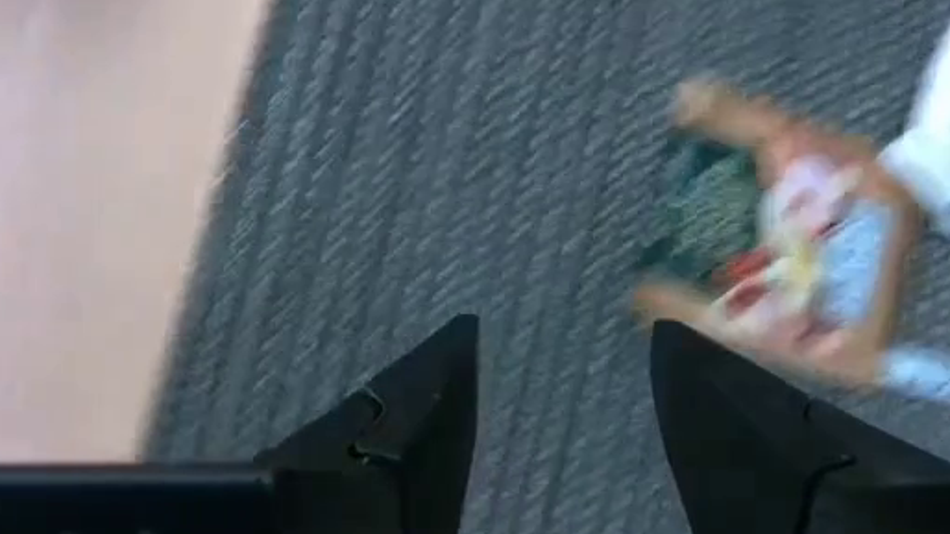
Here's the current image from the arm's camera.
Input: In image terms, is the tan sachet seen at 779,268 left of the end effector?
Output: No.
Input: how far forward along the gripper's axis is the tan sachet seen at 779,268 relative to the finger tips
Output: Roughly 2.1 inches.
